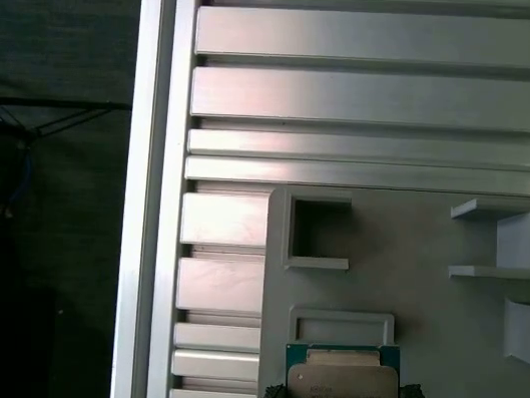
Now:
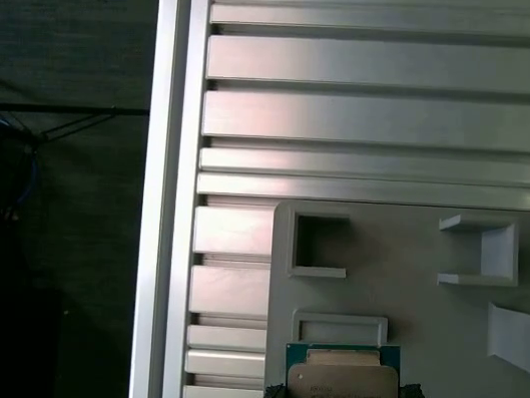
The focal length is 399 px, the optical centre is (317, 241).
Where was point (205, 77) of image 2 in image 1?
[194, 52]
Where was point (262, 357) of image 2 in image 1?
[256, 358]
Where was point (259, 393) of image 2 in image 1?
[252, 397]
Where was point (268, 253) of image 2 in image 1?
[262, 243]
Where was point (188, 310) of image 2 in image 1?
[175, 306]
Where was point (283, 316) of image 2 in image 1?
[278, 313]
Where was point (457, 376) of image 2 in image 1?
[470, 379]
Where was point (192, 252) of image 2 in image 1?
[180, 243]
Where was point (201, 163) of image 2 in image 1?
[190, 146]
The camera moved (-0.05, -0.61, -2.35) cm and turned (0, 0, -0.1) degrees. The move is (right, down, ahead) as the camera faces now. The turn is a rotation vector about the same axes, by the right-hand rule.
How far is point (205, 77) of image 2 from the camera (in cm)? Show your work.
In image 1: (194, 52)
Lens distortion: small
Without the rotation = (194, 52) rotated by (0, 0, 0.1) degrees = (194, 52)
Shift in y = 52 - 77 = -25 px
Pixels from centre = 52 - 241 = -189 px
Depth = (focal length · move down - pixels from centre · move ahead) / shift = (399 · (-0.61) - (-189) · (-2.35)) / (-25) = (-243.39 - 444.15) / (-25) = -687.54 / (-25) = 27.5 cm
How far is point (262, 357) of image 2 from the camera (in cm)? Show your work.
In image 1: (256, 358)
Lens distortion: small
Without the rotation = (256, 358) rotated by (0, 0, 0.1) degrees = (256, 358)
Shift in x = 256 - 262 = -6 px, too small to triangulate
Depth ≈ 26.1 cm
